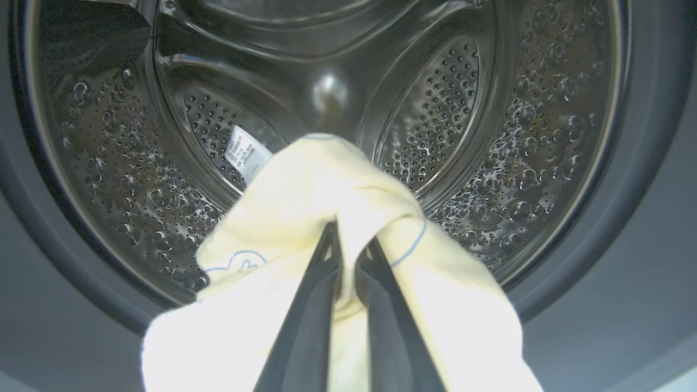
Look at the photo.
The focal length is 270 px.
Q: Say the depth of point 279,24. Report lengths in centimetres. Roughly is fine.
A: About 33 centimetres
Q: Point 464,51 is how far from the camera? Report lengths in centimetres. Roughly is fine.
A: About 35 centimetres
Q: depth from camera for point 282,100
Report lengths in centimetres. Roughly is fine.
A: About 39 centimetres
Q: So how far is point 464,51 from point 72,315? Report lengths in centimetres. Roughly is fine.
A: About 46 centimetres
